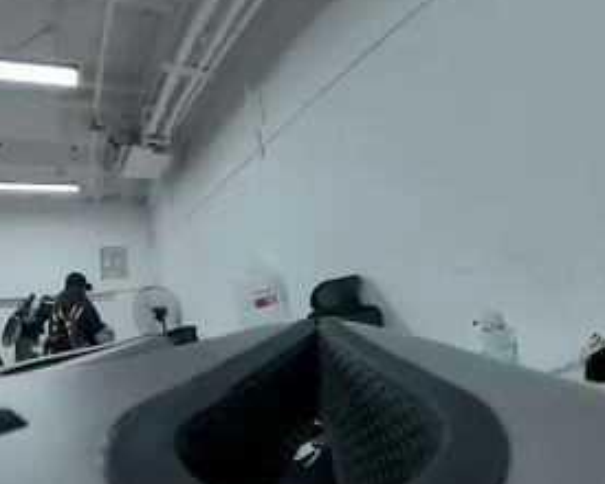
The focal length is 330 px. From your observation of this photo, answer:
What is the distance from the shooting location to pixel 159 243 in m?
5.554

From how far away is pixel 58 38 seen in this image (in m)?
2.364

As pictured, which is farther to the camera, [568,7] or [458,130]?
[458,130]

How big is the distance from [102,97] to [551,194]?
4.132m

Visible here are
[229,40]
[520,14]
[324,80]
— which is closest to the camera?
[520,14]

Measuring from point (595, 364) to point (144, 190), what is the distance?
634.1cm

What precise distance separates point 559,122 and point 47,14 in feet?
12.231

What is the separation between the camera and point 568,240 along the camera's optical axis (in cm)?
88.2

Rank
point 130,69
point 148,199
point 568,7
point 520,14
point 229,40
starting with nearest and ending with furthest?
point 568,7 < point 520,14 < point 229,40 < point 130,69 < point 148,199

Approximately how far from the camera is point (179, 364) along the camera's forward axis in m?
0.089

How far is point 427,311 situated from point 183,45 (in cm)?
212.6

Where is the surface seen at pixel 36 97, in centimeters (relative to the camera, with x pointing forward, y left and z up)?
(300.2, 311.7, 147.7)

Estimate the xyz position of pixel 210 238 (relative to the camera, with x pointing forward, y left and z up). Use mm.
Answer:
(3446, 961, 16)

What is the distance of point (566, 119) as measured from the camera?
32.05 inches

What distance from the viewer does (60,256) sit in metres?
5.206

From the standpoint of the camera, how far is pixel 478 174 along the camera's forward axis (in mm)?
1104

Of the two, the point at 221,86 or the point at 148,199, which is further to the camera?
the point at 148,199

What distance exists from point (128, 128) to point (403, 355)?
4.434 meters

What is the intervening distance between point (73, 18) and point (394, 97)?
2.975 meters

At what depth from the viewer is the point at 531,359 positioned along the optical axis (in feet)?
3.276

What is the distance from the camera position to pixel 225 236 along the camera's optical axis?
3.092 metres

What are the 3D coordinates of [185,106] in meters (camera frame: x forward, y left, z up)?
(2.670, 1.049, 1.154)

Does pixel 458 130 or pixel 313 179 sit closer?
pixel 458 130
